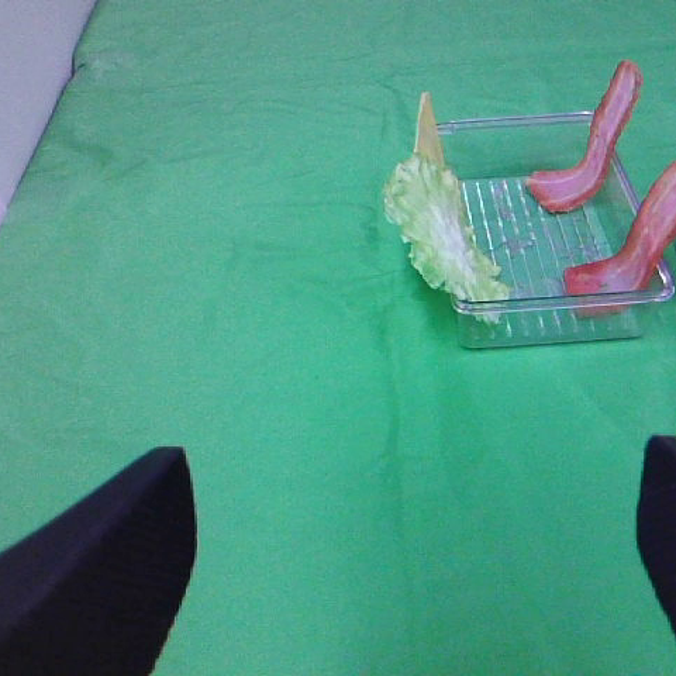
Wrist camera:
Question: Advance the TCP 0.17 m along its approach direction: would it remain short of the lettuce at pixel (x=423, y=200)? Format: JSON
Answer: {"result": true}

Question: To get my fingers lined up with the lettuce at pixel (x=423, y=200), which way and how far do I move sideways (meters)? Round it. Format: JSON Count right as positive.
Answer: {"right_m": 0.01}

